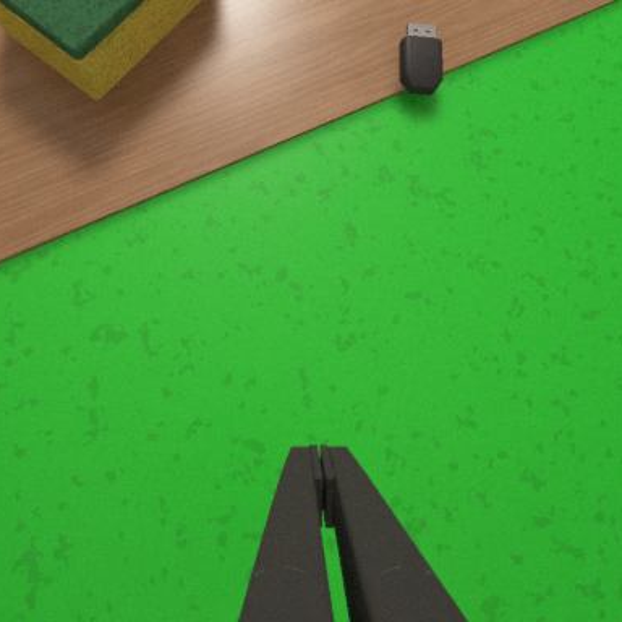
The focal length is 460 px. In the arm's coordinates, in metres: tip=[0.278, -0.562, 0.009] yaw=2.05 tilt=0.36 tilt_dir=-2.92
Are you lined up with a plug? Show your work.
Plug: at (420, 59)
Spot straight below the gripper: (296, 449)
Error right in the image ≈ 0.061 m
Error up in the image ≈ 0.182 m
Image right, in the arm's axes = (cos(yaw), sin(yaw)) = (cos(2.05), sin(2.05)) = (-0.461, 0.887)
Image up, in the arm's axes = (-sin(yaw), cos(yaw)) = (-0.887, -0.461)
Move = error right × image right + error up × image up = 0.061 × (-0.461, 0.887) + 0.182 × (-0.887, -0.461) = (-0.190, -0.030) m
New position = tip + move = (0.278, -0.562) + (-0.190, -0.030) = (0.088, -0.592) m
Length of the move = √((-0.190)² + (-0.030)²) = 0.192 m
Lined up (within 0.02 m)? 0.192 ≥ 0.02, so no
